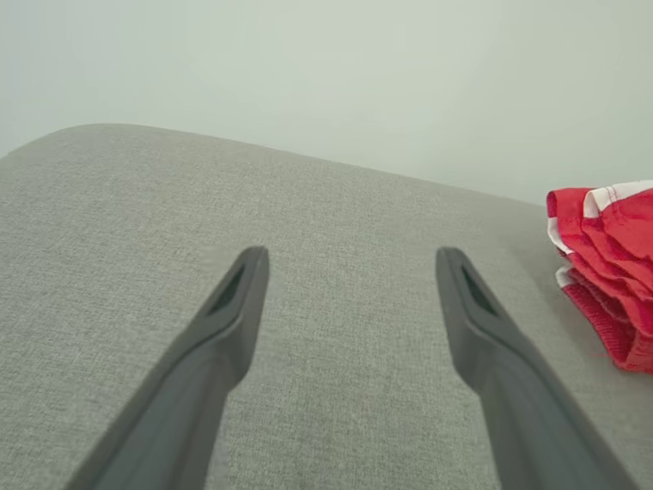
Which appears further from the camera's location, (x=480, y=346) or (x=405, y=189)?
(x=405, y=189)

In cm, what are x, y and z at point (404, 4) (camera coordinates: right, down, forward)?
(9.2, -28.2, 47.8)

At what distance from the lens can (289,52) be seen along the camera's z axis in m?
0.517

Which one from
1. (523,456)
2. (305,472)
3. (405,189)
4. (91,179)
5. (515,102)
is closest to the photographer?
(523,456)

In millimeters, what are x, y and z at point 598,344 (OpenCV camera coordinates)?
(181, 66, 270)

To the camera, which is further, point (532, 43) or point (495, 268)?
point (532, 43)

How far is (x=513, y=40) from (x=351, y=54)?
197mm

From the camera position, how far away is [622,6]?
463 millimetres

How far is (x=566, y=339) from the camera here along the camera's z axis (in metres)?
0.269

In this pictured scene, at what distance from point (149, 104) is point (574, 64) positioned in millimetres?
552

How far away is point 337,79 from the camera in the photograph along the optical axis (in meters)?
0.532

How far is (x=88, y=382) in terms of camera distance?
188 mm

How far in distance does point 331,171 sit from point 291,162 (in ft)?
0.135

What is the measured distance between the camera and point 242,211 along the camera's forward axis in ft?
1.024

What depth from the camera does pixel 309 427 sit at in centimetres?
19.1

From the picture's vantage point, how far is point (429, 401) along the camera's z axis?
0.214 meters

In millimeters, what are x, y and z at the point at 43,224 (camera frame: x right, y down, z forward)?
(-177, -13, 262)

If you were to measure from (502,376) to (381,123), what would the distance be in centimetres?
52.2

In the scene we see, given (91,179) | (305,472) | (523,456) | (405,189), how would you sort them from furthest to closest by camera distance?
(405,189) → (91,179) → (305,472) → (523,456)

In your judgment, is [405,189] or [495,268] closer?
[495,268]

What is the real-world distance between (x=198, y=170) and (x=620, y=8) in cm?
51.5

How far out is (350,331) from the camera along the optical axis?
9.36 inches

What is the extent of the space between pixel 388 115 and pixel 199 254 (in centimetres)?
37.7
